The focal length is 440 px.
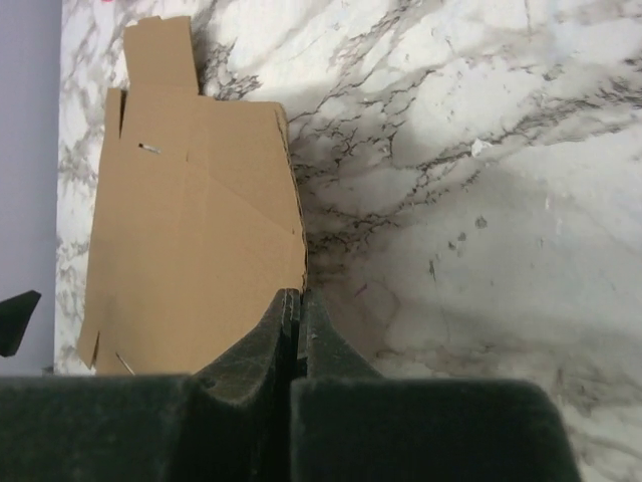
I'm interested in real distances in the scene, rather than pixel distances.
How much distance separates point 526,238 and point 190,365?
29.9 centimetres

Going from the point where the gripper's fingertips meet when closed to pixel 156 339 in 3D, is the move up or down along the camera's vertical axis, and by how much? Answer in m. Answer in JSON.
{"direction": "down", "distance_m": 0.080}

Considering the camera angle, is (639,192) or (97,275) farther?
(97,275)

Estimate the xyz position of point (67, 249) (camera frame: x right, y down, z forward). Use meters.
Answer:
(-0.399, 0.013, 0.678)

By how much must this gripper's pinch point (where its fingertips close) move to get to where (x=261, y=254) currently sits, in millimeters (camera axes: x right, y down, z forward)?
(-35, -11, 149)

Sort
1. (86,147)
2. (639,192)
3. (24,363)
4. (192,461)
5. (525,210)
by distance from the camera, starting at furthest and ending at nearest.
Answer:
(24,363) → (86,147) → (525,210) → (639,192) → (192,461)

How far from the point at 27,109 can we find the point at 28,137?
0.149 feet

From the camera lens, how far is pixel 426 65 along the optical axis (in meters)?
0.23

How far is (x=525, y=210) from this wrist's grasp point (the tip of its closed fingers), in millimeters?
115

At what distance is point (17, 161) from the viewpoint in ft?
2.38

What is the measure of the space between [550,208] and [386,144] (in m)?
0.10

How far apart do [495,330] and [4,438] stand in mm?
207

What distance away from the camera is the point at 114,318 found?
0.52 metres

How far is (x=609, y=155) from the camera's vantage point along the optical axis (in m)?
0.17

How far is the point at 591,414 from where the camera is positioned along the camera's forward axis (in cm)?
17.8

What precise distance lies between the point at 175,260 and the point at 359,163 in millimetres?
226

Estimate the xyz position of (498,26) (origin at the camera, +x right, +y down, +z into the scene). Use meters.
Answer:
(0.085, -0.102, 0.207)

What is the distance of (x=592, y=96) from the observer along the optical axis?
179mm

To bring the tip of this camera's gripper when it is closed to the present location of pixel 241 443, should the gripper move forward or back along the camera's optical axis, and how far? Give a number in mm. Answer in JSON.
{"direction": "back", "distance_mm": 98}

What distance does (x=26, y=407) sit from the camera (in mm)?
32

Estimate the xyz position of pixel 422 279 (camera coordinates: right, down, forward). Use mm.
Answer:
(54, 21, 233)

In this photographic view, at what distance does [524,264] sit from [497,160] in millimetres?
51

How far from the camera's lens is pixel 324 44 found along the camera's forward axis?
0.29 metres

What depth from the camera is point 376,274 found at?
0.836ft

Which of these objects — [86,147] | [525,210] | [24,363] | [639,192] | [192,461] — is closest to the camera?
[192,461]

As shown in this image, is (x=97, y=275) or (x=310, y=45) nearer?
(x=310, y=45)
